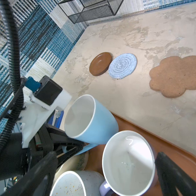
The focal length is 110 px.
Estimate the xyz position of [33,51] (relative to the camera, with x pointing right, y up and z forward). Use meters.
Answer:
(-0.364, 0.247, 0.655)

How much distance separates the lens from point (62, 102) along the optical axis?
175 mm

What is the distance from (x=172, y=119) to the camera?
23.2 centimetres

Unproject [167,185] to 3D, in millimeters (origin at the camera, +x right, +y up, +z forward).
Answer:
(51, -60, 78)

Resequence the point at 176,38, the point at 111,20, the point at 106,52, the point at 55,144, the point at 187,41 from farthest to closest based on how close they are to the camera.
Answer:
the point at 111,20
the point at 106,52
the point at 176,38
the point at 187,41
the point at 55,144

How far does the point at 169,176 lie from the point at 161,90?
236mm

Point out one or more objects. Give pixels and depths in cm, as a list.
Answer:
- lavender cup (127,163): 23.3 cm
- tray (189,163): 18.7 cm
- speckled white cup (70,185): 23.3 cm
- light blue cup (97,122): 19.6 cm

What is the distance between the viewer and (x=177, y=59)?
0.277m

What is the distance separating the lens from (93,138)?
0.683ft

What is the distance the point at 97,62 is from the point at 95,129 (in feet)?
1.127

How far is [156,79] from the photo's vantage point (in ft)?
0.939

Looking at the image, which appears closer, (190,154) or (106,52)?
(190,154)

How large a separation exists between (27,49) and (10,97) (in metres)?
0.265

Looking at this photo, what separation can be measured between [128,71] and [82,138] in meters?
0.251

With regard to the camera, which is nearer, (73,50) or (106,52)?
(106,52)

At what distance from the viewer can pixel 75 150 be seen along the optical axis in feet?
0.729

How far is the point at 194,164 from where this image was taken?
0.594 feet

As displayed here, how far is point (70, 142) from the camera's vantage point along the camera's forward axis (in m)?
0.206
